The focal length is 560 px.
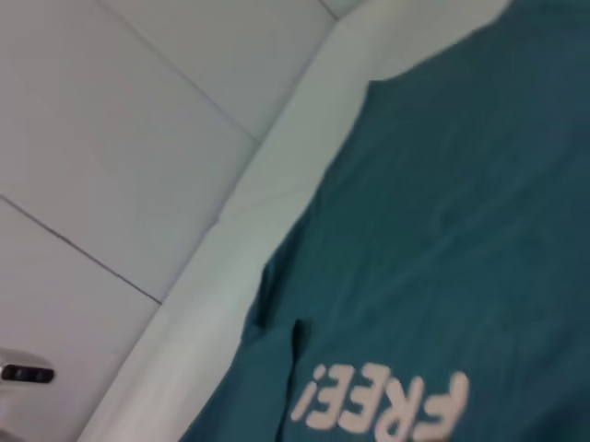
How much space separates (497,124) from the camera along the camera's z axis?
1.667 feet

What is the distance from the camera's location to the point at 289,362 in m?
0.518

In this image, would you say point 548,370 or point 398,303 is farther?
point 398,303

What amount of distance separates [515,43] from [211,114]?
0.639 m

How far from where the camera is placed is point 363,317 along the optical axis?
0.478m

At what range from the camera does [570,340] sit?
308 mm

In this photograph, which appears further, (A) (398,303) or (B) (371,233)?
(B) (371,233)

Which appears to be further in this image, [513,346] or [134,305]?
[134,305]

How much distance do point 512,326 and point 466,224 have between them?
118mm

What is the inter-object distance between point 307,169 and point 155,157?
13.00 inches

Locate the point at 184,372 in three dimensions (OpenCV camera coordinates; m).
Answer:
(-0.146, 0.189, 0.712)

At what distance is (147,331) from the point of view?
3.106 ft

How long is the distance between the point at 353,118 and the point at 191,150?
1.222 feet

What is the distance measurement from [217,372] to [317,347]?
0.183 meters

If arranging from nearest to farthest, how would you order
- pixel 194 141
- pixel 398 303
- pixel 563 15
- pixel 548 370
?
pixel 548 370 → pixel 398 303 → pixel 563 15 → pixel 194 141

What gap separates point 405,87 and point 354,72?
0.239 meters

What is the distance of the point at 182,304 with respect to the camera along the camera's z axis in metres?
0.892

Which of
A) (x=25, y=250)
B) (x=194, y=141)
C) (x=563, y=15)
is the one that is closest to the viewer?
(x=563, y=15)

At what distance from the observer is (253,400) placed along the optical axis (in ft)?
1.735

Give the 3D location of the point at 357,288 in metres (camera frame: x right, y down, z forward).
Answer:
(0.053, 0.060, 0.514)

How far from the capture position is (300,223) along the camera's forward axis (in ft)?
2.303

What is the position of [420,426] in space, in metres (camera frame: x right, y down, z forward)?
(0.076, 0.128, 0.355)

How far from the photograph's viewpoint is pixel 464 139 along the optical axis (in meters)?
0.536
